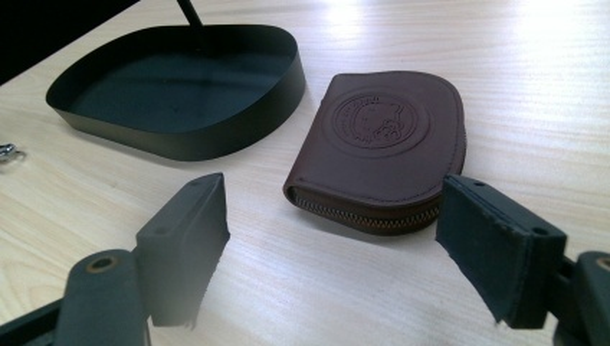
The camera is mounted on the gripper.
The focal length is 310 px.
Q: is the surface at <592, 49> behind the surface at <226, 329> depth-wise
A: yes
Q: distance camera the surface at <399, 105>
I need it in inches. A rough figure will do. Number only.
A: 7
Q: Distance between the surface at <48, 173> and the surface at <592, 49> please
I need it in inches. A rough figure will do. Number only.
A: 17
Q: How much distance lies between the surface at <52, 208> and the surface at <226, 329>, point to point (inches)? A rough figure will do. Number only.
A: 7
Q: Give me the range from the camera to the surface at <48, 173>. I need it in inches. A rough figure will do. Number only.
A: 11
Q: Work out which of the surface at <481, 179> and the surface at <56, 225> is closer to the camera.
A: surface at <481, 179>
